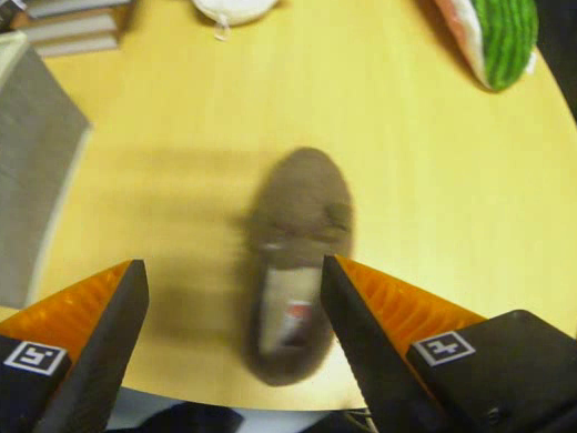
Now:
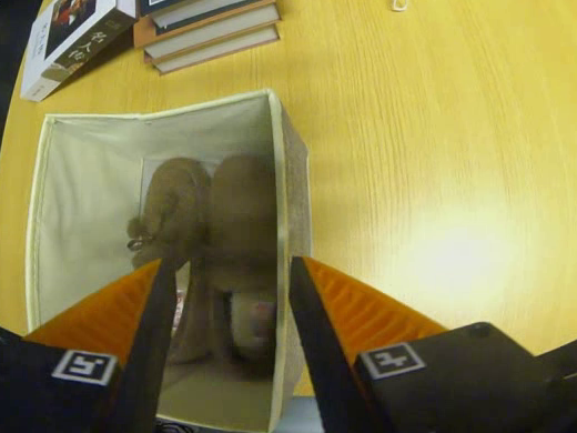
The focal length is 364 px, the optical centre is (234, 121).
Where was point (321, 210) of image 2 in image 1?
[79, 176]
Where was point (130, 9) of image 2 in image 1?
[17, 0]
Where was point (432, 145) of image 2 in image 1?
[190, 142]
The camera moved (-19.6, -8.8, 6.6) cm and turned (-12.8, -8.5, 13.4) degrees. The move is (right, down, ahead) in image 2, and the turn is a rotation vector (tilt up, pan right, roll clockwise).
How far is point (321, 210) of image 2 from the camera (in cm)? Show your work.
In image 1: (79, 176)
Lens distortion: too large to triangulate
Depth by eye ≈ 35.4 cm
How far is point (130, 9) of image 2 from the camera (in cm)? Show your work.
In image 1: (17, 0)
Lens distortion: too large to triangulate
Depth by eye ≈ 40.7 cm
